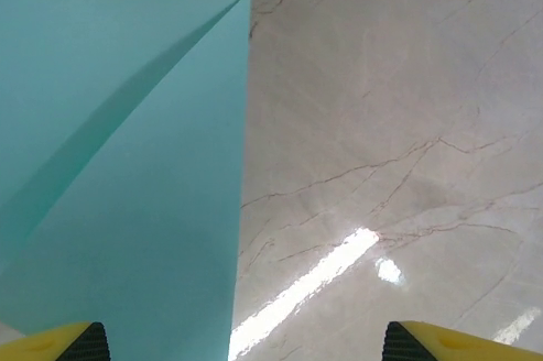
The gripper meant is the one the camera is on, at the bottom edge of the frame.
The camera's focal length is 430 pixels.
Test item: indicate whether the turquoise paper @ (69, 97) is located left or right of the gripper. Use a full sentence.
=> From the hand's current position, the turquoise paper @ (69, 97) is to the left.
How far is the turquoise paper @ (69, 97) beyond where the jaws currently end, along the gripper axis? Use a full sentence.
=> Moving straight along its axis, the tool tip reaches the level of the turquoise paper @ (69, 97) after 0.036 meters.
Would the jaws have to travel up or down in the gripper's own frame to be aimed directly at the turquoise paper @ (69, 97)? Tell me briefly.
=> Go up.
